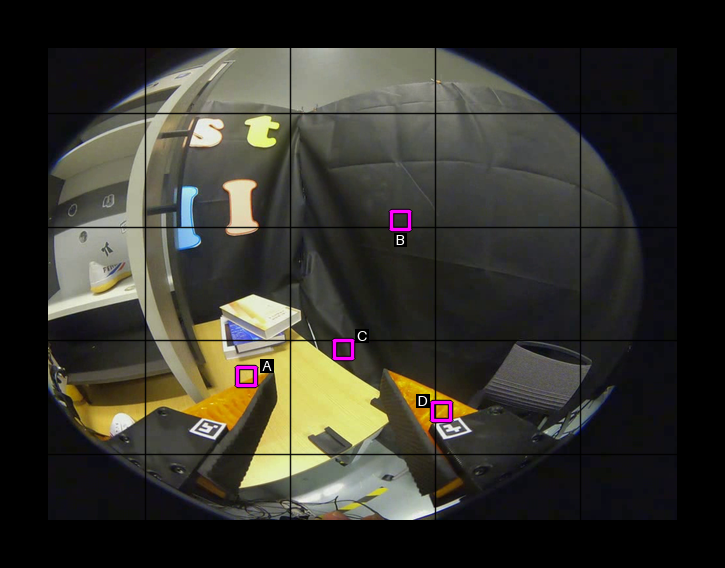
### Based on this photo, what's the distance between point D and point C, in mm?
~1025 mm

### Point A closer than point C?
yes

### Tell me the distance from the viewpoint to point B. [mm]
~667 mm

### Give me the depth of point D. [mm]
~85 mm

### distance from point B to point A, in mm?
~734 mm

